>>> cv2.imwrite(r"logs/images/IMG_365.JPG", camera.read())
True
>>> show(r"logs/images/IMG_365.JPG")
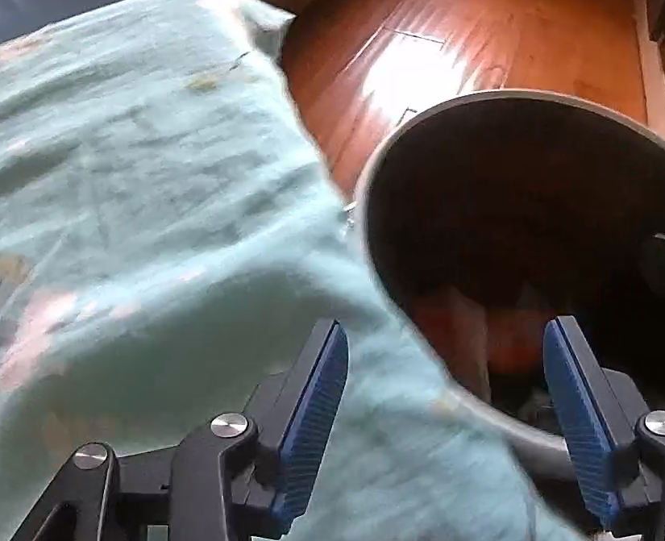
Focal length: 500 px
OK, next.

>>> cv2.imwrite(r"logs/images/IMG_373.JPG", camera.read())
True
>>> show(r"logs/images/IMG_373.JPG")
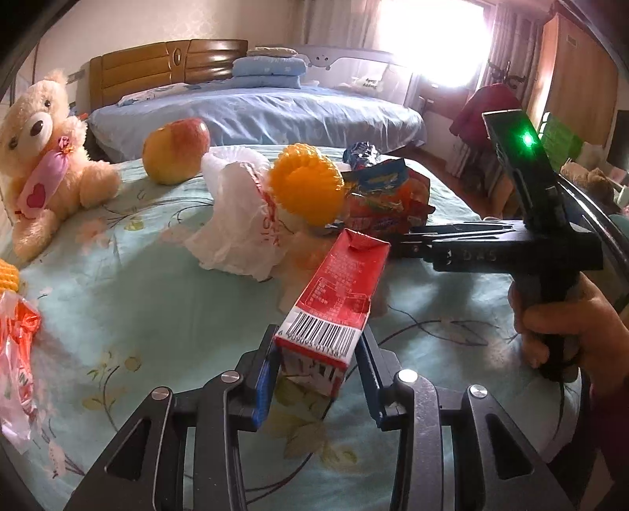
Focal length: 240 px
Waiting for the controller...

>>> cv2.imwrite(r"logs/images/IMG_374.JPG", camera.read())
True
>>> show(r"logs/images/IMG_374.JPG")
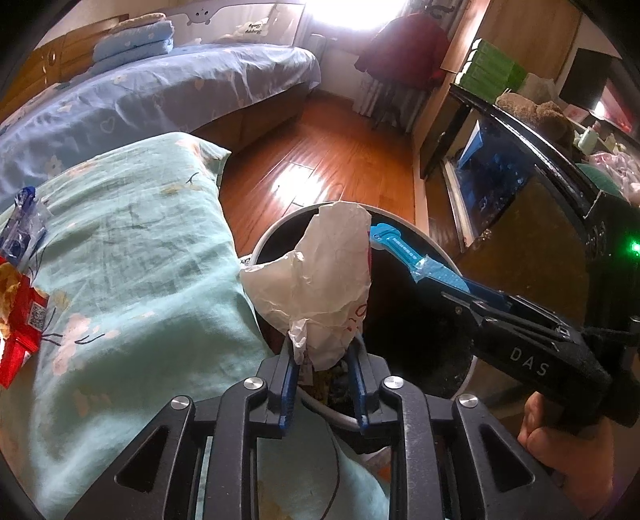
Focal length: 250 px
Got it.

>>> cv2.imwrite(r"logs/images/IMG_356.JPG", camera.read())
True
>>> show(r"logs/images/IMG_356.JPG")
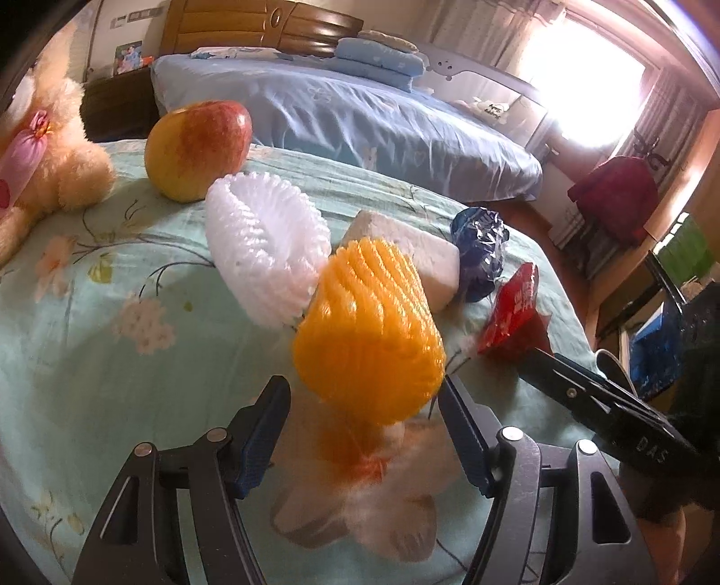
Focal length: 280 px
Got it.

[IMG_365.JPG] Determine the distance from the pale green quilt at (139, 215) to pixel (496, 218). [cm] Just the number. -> 21.1
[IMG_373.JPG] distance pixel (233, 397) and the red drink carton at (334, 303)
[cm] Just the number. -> 5.8
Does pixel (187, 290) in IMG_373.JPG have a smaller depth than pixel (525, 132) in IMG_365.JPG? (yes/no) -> yes
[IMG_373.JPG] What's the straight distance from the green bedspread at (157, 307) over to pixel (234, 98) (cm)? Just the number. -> 52.1
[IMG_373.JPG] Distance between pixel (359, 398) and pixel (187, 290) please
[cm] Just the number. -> 13.3
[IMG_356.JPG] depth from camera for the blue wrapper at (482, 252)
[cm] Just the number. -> 18.4
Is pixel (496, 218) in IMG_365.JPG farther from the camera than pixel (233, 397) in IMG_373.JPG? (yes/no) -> yes
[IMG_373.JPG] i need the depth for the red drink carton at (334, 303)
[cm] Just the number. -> 10.7
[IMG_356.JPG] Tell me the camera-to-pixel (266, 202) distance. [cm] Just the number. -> 12.2
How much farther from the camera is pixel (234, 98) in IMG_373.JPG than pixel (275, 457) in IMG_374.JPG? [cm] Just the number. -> 34.9
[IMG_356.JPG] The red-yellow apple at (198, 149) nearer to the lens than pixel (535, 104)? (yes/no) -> yes
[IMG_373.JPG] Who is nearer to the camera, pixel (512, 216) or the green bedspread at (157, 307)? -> green bedspread at (157, 307)
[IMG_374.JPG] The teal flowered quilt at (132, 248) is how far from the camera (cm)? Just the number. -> 12.6
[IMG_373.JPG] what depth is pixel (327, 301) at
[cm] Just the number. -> 10.7
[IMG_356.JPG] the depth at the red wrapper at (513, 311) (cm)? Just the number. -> 14.9
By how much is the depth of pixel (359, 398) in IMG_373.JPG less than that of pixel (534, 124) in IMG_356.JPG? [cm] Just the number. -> 109.2
